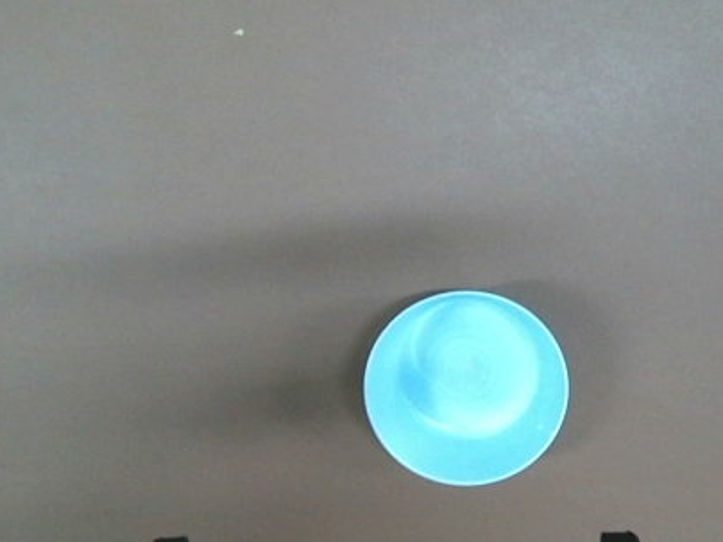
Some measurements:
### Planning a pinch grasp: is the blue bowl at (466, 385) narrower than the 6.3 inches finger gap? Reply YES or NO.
YES

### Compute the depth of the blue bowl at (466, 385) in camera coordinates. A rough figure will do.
~45 centimeters

